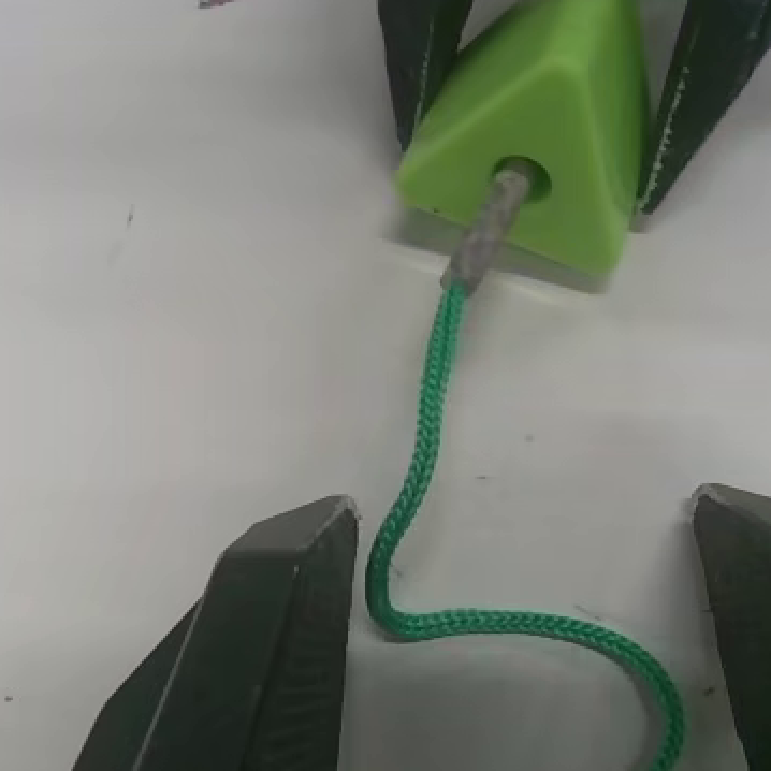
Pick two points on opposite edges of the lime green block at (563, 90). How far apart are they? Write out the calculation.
Actual size ≈ 2.6 cm
Edge pixels: (465, 52), (646, 122)
Apparent size = √((646 - 465)² + (122 - 52)²) = 194 px
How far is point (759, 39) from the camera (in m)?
0.10
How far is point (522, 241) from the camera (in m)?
0.11
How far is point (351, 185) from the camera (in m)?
0.12
